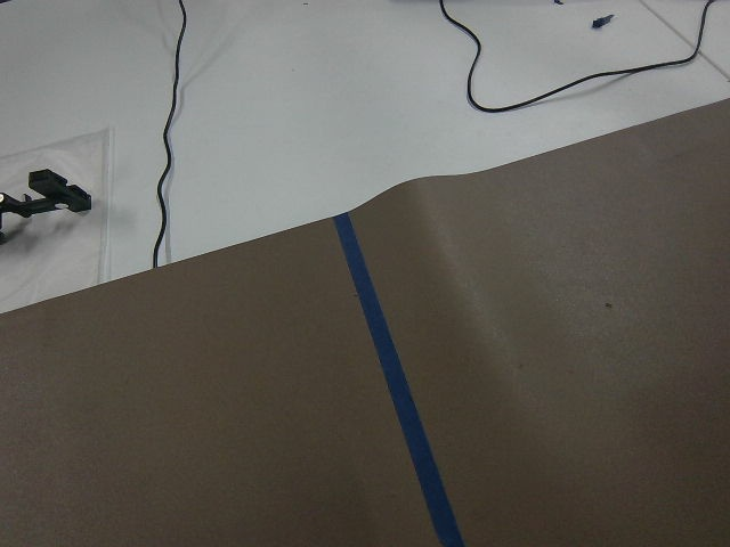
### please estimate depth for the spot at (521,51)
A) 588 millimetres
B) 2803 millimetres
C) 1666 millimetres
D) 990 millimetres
A

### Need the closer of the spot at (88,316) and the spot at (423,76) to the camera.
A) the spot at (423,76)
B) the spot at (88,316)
B

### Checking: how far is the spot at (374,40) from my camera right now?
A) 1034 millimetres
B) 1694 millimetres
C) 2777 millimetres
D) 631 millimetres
D

